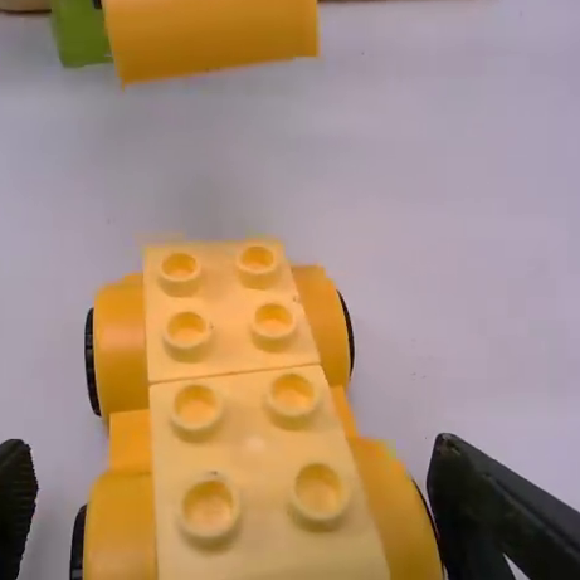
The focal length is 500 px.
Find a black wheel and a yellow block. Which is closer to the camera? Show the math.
Black wheel: at (89, 318), depth ≈ 11.5 cm
Yellow block: at (172, 25), depth ≈ 7.5 cm
Comparison: 7.5 < 11.5
Closer: yellow block
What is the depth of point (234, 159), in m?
0.210
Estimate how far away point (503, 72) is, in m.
0.275
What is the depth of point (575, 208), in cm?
18.9
